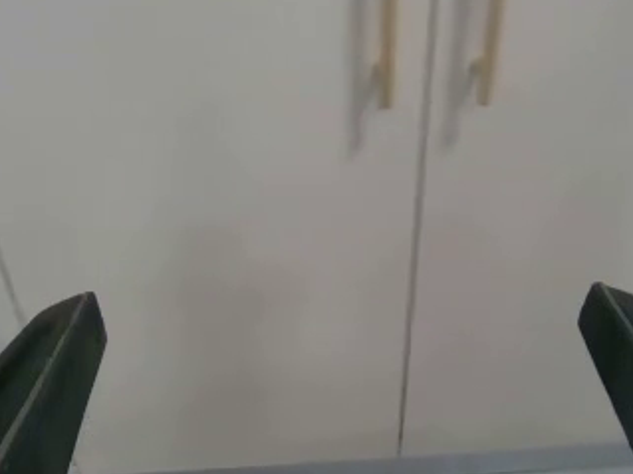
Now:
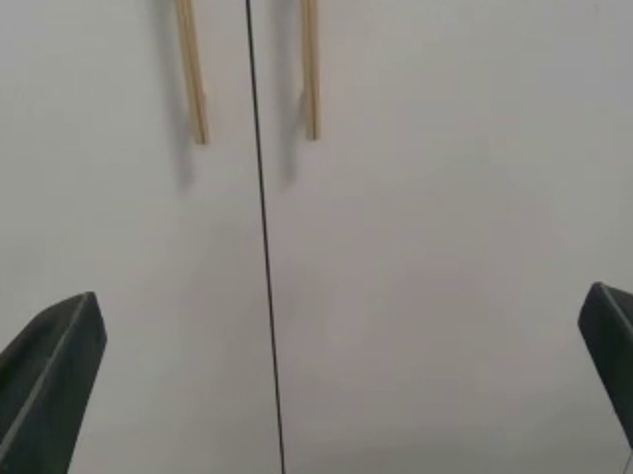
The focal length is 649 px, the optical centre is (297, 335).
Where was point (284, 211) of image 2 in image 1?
[441, 172]
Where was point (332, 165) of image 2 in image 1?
[490, 129]
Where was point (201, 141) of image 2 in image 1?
[383, 106]
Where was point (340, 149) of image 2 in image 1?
[499, 115]
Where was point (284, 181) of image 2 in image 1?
[445, 144]
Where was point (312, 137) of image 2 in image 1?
[482, 103]
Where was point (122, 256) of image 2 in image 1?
[288, 214]
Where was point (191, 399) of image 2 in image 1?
[327, 354]
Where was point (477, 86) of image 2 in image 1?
[628, 57]
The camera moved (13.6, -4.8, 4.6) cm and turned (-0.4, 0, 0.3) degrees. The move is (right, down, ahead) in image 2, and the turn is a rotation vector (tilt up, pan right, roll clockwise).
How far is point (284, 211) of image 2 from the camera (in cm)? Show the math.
Match in image 1: (441, 172)
Lens distortion: small
Without the rotation = (441, 172) rotated by (0.4, 0, -0.3) degrees = (440, 166)
Parallax in x = 440 - 284 = 156 px
Pixels from centre = 440 - 297 = 143 px
Depth = (focal length * move right - pixels from centre * move ahead) / parallax = (649 * 13.6 - 143 * 4.6) / 156 = (8826.4 - 657.8) / 156 = 8168.6 / 156 = 52.4 cm
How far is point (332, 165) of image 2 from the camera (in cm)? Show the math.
Match in image 1: (490, 129)
Lens distortion: small
Without the rotation = (490, 129) rotated by (0.4, 0, -0.3) degrees = (489, 123)
Parallax in x = 489 - 332 = 157 px
Pixels from centre = 489 - 297 = 192 px
Depth = (focal length * move right - pixels from centre * move ahead) / parallax = (649 * 13.6 - 192 * 4.6) / 157 = (8826.4 - 883.2) / 157 = 7943.2 / 157 = 50.6 cm
